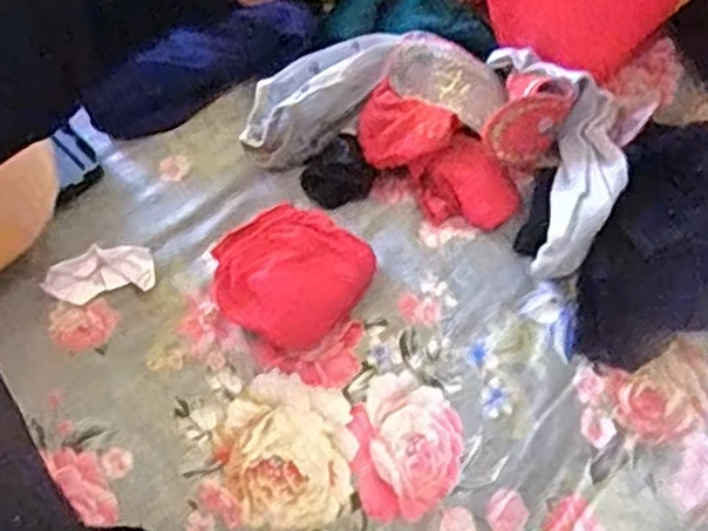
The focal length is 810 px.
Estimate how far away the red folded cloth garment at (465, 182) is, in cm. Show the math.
Opposite edges: (438, 151), (493, 231)
Real size ≈ 7.1 cm
Apparent size = sqrt((493 - 438)^2 + (231 - 151)^2) = 97 px
Distance from the camera = focal length * real size / apparent size = 810 * 7.1 / 97 = 59.3 cm
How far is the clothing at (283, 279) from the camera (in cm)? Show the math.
Opposite edges: (226, 235), (345, 320)
Real size ≈ 10.3 cm
Apparent size = sqrt((345 - 226)^2 + (320 - 235)^2) = 146 px
Distance from the camera = focal length * real size / apparent size = 810 * 10.3 / 146 = 57.1 cm
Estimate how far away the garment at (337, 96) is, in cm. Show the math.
Opposite edges: (240, 136), (503, 84)
Real size ≈ 20.9 cm
Apparent size = sqrt((503 - 240)^2 + (136 - 84)^2) = 268 px
Distance from the camera = focal length * real size / apparent size = 810 * 20.9 / 268 = 63.2 cm
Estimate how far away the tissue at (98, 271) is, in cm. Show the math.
Opposite edges: (40, 285), (154, 261)
Real size ≈ 8.5 cm
Apparent size = sqrt((154 - 40)^2 + (285 - 261)^2) = 116 px
Distance from the camera = focal length * real size / apparent size = 810 * 8.5 / 116 = 59.4 cm
